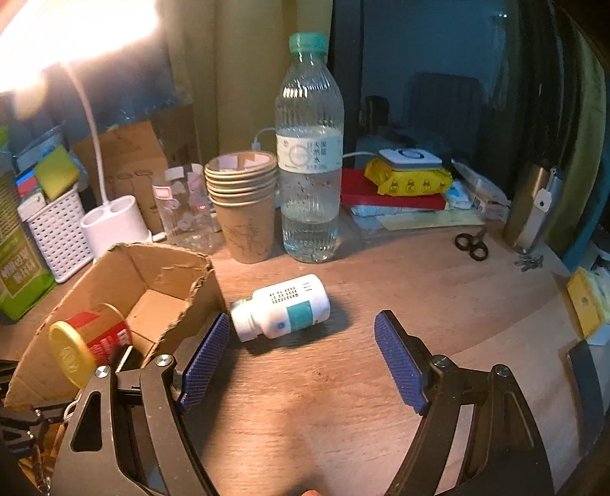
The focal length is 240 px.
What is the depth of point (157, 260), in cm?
18.7
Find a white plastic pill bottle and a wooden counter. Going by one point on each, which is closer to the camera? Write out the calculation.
White plastic pill bottle: at (284, 307), depth: about 17.2 cm
Wooden counter: at (419, 290), depth: about 22.9 cm
Comparison: 17.2 < 22.9
Closer to the camera: white plastic pill bottle
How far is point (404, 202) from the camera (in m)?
0.327
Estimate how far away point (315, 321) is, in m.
0.181
